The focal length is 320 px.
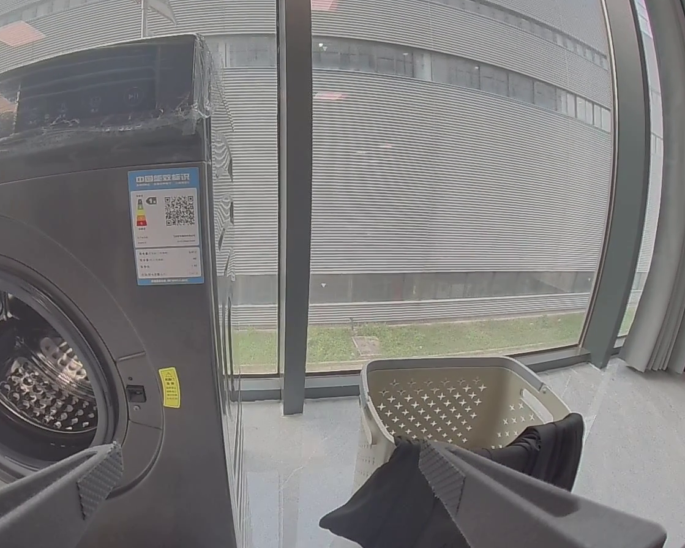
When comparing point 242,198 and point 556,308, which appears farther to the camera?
point 556,308

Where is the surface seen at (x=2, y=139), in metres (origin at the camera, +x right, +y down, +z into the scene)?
(-0.313, -0.139, 0.180)

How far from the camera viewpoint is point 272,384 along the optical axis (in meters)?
1.032

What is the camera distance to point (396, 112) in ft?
3.100

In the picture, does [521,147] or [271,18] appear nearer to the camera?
[271,18]

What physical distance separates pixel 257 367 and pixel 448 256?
2.510 ft

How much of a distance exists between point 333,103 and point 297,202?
0.348 m

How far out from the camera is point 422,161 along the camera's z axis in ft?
3.308

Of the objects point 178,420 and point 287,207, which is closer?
point 178,420

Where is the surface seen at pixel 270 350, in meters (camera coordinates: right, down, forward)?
(-0.233, 0.257, 1.030)

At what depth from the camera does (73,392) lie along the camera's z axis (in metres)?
0.445

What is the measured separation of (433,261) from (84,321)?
1.040m

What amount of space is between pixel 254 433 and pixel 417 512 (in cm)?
59.6

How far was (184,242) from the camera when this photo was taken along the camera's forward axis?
10.61 inches

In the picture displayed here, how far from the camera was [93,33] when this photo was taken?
0.610 metres

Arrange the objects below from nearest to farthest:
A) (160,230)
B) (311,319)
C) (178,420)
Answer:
(160,230)
(178,420)
(311,319)

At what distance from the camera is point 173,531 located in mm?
369

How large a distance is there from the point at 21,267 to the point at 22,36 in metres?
1.017

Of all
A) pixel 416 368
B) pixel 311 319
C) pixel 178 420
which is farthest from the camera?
pixel 311 319

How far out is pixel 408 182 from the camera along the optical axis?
40.07 inches

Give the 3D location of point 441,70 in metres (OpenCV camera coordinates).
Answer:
(0.345, -0.645, 0.940)

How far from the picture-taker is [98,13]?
59.8 cm

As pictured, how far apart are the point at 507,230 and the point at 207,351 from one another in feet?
3.872
